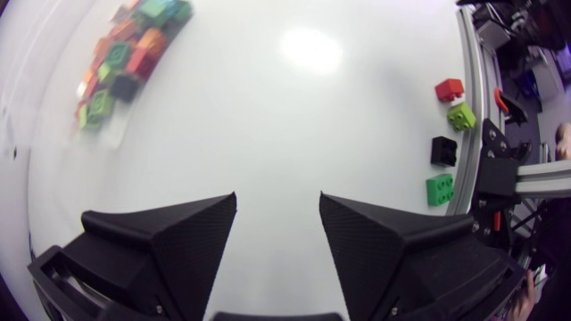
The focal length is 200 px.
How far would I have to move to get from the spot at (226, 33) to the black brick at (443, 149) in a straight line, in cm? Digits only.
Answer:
30.0
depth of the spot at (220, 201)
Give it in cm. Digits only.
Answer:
8.7
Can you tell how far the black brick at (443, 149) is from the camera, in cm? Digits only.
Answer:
17.5
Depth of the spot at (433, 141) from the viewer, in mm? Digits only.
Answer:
193
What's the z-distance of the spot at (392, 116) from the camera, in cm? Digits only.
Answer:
20.2
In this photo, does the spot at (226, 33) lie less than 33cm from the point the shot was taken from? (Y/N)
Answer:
Y
